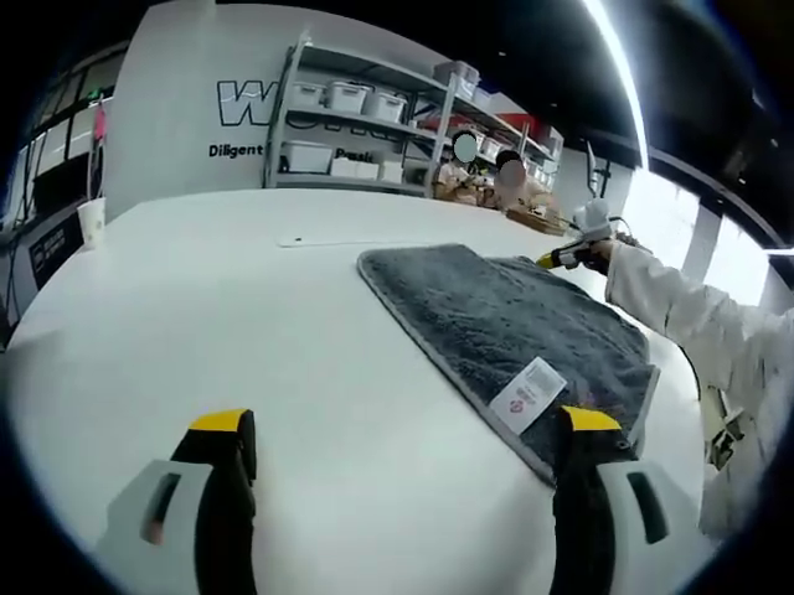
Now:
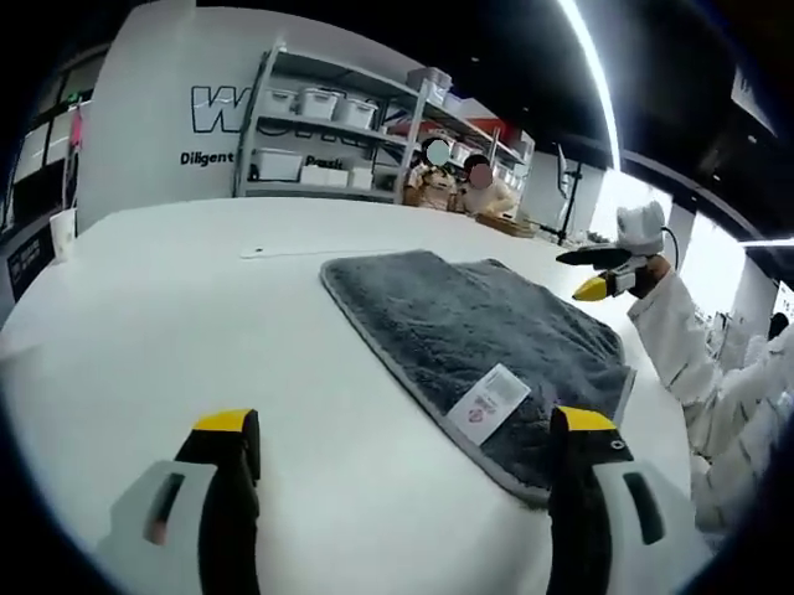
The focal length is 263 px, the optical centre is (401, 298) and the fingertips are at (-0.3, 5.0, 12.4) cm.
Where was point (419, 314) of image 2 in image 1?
[458, 306]
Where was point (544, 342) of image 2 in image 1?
[575, 338]
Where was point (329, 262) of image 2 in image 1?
[366, 253]
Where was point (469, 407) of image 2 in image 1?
[510, 397]
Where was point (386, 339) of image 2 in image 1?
[428, 330]
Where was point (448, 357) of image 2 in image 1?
[489, 349]
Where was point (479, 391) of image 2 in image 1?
[520, 382]
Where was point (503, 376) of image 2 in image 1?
[541, 369]
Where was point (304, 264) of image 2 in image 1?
[341, 255]
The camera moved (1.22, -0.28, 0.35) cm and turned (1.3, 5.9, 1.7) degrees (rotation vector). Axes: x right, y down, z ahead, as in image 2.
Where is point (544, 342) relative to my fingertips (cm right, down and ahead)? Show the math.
Same point in image 1: (575, 338)
Lens distortion: too large to triangulate
Depth ≈ 24.2 cm
Right of the camera ≈ 14.8 cm
Down from the camera ≈ 4.6 cm
From the fingertips = (right, down, depth) - fingertips = (14.8, 4.6, 24.2) - (-0.3, 5.0, 12.4) = (15.1, -0.4, 11.8) cm
If I closed now, would that point be between the fingertips? no
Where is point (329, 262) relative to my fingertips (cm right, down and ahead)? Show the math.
Same point in image 1: (366, 253)
Lens distortion: small
Without the rotation = (366, 253) rotated by (-1.3, -5.9, -1.7) degrees = (337, 260)
Parallax in x = 337 - 329 = 8 px, too small to triangulate
Depth ≈ 31.3 cm
Right of the camera ≈ -8.9 cm
Down from the camera ≈ -4.4 cm
From the fingertips = (right, down, depth) - fingertips = (-8.9, -4.4, 31.3) - (-0.3, 5.0, 12.4) = (-8.6, -9.4, 18.9) cm
If I closed now, would that point be between the fingertips? no
